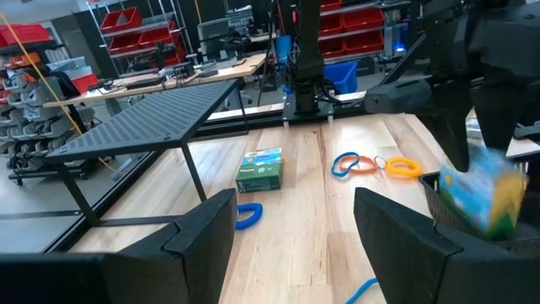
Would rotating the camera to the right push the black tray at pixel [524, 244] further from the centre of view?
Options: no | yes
no

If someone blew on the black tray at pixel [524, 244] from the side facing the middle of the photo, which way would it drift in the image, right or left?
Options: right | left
right

